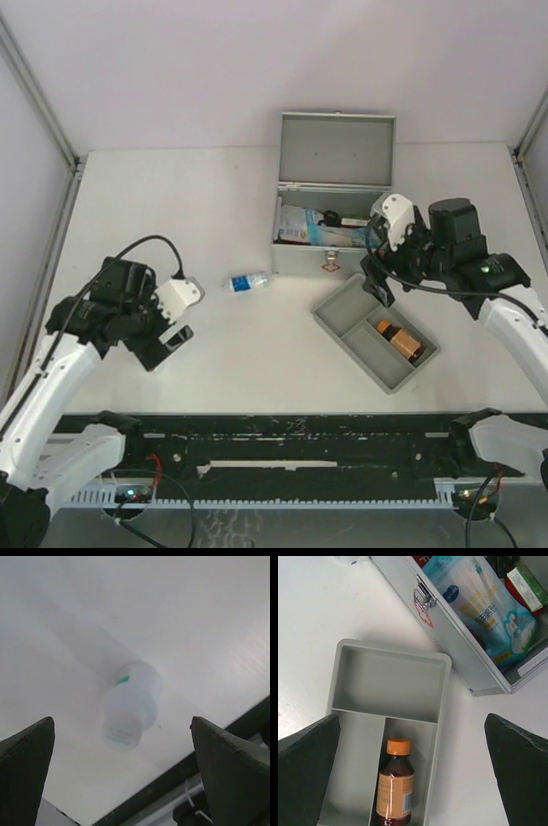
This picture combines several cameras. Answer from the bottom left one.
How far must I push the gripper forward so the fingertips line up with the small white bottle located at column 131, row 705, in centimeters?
roughly 2.5 centimeters
